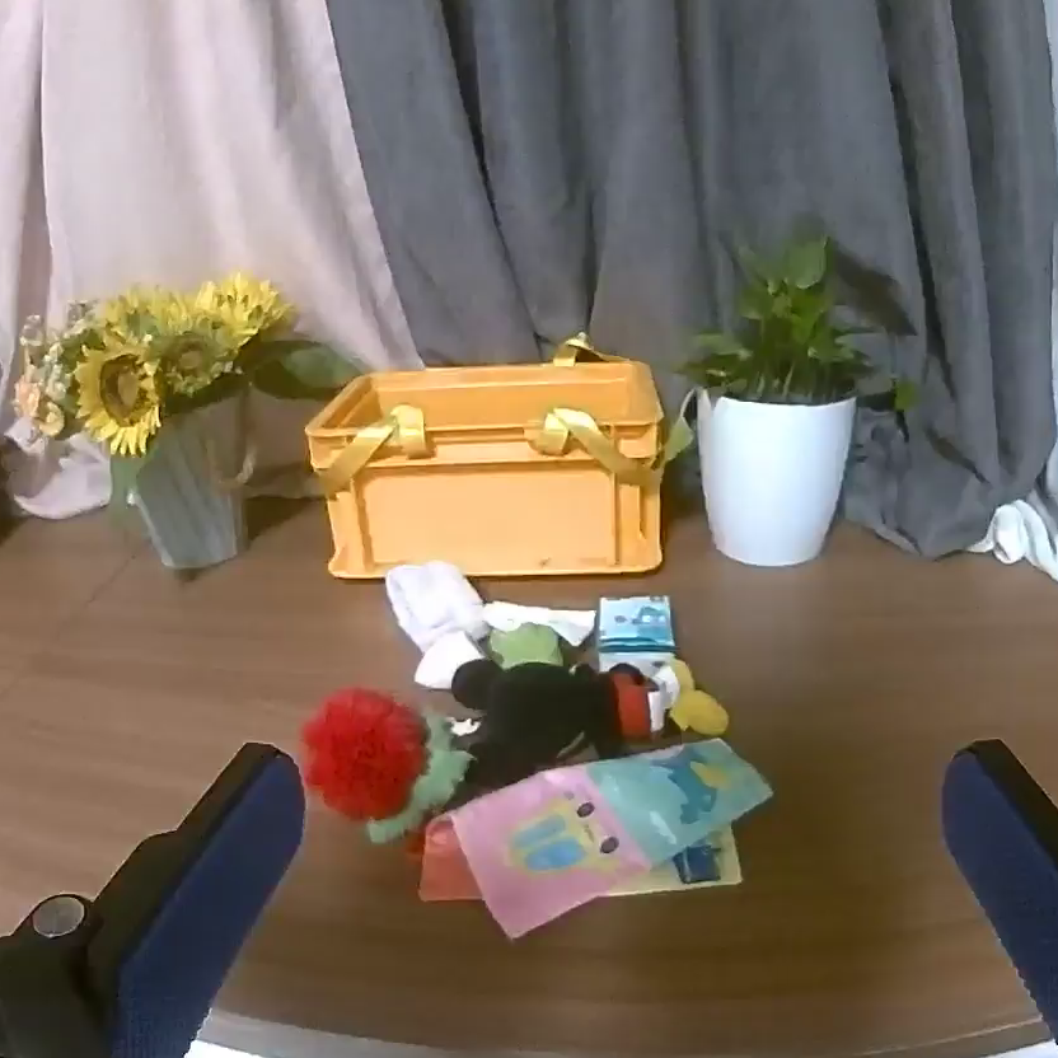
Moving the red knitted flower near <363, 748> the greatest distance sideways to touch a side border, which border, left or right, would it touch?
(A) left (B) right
(B) right
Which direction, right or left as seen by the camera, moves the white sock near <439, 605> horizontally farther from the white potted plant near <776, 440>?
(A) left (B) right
(A) left
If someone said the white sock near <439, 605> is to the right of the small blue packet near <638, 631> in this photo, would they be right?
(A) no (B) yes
(A) no
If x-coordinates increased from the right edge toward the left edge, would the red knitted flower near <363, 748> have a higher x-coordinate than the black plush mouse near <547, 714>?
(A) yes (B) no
(A) yes
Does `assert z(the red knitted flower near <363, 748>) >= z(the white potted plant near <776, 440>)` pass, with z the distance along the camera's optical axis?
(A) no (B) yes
(A) no
